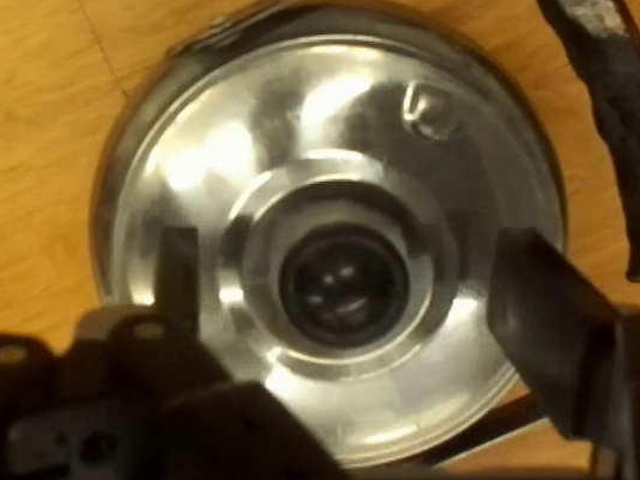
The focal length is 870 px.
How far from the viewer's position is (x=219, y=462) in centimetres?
9.0

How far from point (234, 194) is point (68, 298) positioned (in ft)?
0.359

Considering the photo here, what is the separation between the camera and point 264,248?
6.97 inches

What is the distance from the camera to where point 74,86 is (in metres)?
0.248

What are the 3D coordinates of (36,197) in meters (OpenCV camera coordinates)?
(-0.086, -0.013, 0.256)

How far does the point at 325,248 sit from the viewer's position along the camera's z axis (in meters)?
0.175

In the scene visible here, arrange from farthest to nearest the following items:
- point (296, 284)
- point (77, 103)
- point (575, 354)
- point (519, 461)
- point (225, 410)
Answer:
point (519, 461) > point (77, 103) > point (296, 284) > point (575, 354) > point (225, 410)

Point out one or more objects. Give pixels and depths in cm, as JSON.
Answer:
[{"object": "silver lid", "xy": [324, 108], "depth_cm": 17.8}]

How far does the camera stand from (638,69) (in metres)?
0.194

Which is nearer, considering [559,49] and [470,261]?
[470,261]

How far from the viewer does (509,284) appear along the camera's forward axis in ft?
0.549

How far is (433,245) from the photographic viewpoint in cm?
18.3

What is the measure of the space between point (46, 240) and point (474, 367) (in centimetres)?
13.6

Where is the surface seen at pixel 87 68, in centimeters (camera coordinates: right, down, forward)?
(-6.8, -5.0, 24.7)

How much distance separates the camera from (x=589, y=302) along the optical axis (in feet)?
0.468

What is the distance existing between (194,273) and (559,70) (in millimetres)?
155

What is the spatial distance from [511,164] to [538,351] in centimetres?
4.6

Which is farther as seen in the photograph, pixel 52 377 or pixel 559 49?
pixel 559 49
